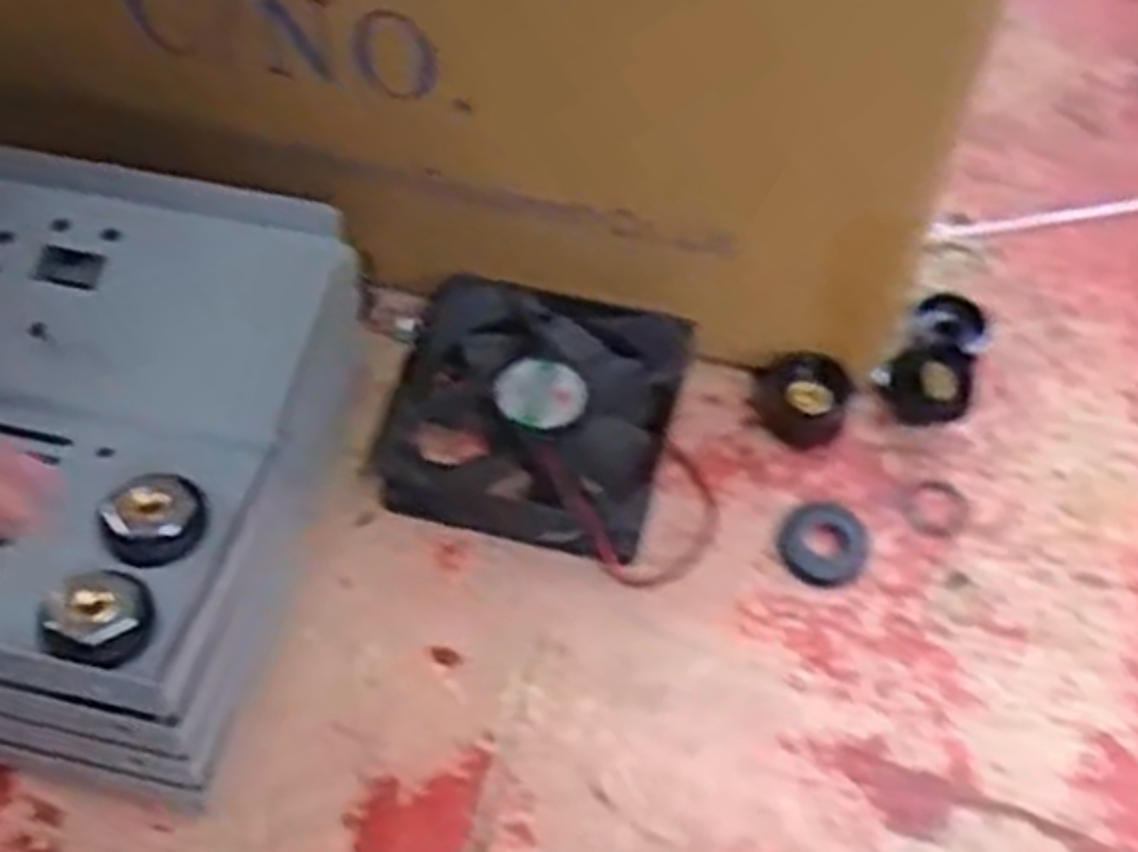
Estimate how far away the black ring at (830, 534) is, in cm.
50.6
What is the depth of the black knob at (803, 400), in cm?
52.9
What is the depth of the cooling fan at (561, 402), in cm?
52.2
